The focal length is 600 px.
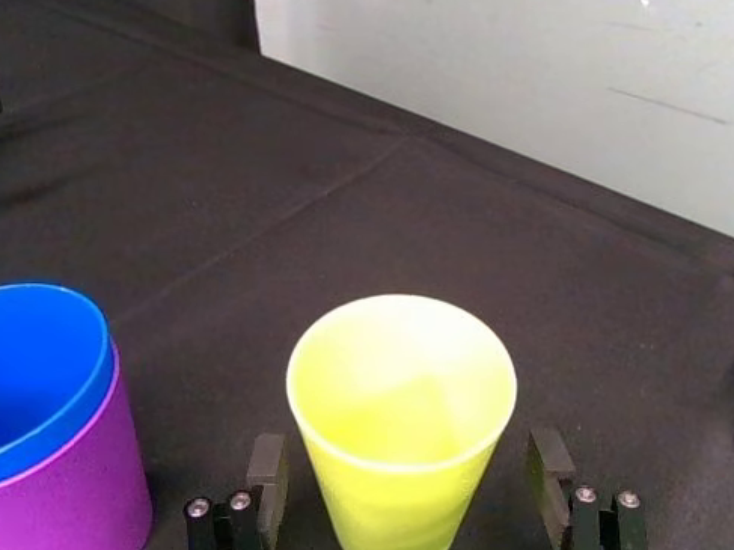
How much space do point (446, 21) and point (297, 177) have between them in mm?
425

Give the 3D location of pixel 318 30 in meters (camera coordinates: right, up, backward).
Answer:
(-0.072, 0.363, -0.875)

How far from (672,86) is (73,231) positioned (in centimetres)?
54.5

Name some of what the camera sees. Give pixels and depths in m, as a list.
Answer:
- purple cup (47, 499): 0.152 m
- yellow-green cup (401, 422): 0.215 m

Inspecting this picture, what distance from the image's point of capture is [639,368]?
27.3 cm

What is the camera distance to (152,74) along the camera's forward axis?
20.76 inches

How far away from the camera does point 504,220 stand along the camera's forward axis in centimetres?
35.8

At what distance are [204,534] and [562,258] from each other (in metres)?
0.249

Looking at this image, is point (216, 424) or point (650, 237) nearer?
point (216, 424)

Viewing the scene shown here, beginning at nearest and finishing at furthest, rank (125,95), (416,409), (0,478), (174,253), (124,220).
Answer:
(0,478) < (416,409) < (174,253) < (124,220) < (125,95)

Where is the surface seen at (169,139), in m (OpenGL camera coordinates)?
(-0.146, 0.101, -0.438)

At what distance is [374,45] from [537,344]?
0.641 metres

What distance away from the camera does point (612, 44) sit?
0.592 meters

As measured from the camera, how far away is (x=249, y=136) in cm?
43.9

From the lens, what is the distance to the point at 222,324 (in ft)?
0.965

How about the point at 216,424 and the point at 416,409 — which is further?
the point at 216,424

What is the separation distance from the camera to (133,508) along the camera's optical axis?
19.3 centimetres

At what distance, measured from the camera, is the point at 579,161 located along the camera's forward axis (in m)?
0.684
